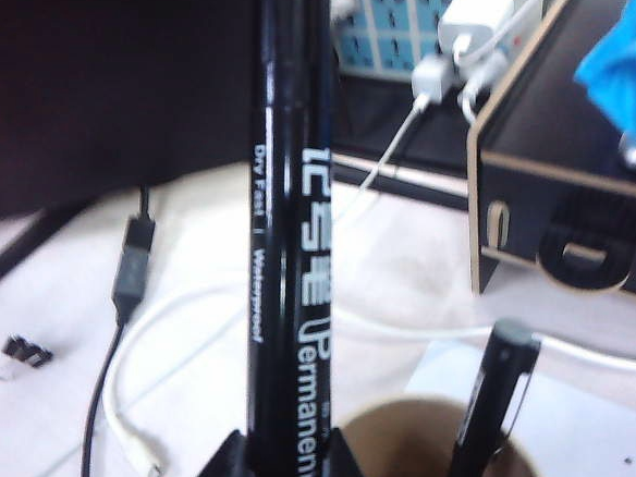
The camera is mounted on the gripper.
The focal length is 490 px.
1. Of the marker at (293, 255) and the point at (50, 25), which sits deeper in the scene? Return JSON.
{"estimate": "point at (50, 25)"}
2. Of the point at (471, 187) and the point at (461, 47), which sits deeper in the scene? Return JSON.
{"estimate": "point at (461, 47)"}
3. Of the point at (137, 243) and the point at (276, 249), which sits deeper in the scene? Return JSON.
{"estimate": "point at (137, 243)"}
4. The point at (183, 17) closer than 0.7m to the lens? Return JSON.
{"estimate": true}
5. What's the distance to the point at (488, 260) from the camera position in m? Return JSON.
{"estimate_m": 0.283}
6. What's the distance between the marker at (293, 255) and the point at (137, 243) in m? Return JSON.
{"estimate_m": 0.317}
